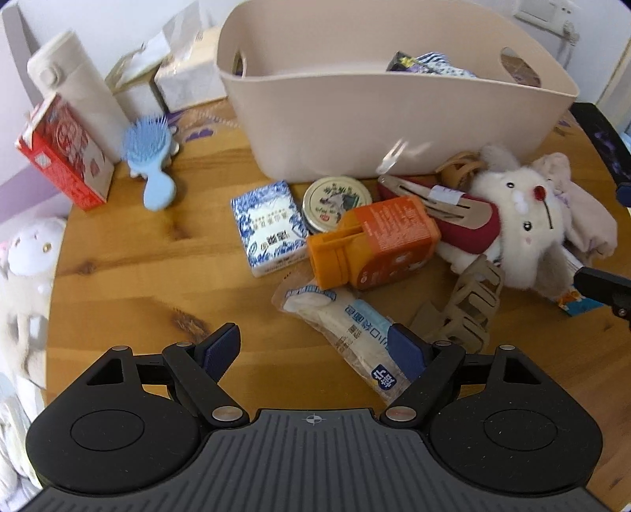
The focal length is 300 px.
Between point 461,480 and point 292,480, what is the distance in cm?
3.2

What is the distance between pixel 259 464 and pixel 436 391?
49 millimetres

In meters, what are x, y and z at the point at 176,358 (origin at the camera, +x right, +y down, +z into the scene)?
(-0.047, 0.032, 0.085)

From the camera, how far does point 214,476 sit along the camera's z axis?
41 mm

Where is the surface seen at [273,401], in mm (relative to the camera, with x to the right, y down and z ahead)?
(-31, 95, 182)

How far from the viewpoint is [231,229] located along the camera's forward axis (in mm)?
243

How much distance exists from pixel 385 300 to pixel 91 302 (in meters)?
0.23

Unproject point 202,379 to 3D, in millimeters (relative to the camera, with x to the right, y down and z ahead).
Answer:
(-34, 34, 75)

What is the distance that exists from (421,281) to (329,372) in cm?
9.2

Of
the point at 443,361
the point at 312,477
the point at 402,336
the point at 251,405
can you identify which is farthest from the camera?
the point at 251,405

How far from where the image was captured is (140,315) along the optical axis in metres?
0.20

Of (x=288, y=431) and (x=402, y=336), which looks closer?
(x=288, y=431)

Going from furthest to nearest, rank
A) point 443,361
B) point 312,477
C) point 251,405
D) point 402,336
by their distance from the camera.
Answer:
point 251,405 → point 402,336 → point 443,361 → point 312,477

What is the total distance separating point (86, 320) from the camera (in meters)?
0.18

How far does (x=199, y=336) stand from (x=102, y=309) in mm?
88

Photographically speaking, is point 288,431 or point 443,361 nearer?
point 288,431

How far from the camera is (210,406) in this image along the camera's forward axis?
62 millimetres

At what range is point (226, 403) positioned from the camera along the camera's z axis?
0.07 m

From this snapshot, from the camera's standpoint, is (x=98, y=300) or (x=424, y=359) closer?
(x=424, y=359)

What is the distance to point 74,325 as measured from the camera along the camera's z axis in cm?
17.4

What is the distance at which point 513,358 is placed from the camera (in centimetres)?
7.8

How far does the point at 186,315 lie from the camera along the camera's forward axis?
8.09 inches

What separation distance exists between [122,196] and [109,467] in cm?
26.9
